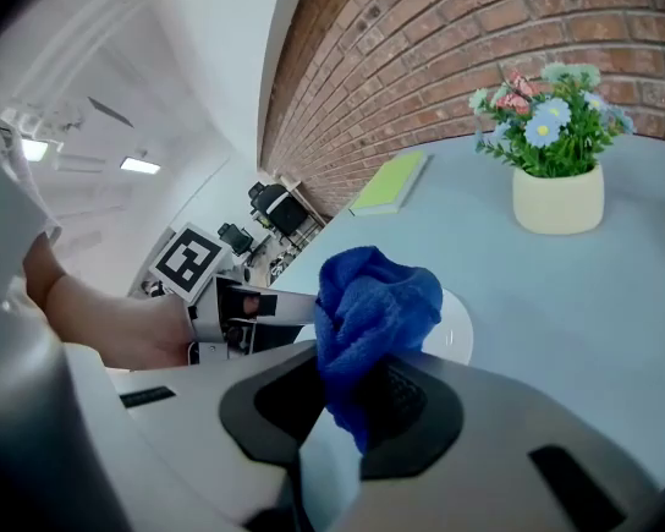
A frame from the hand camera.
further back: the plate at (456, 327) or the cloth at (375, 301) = plate
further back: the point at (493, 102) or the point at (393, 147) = point at (393, 147)
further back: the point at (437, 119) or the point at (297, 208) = point at (297, 208)
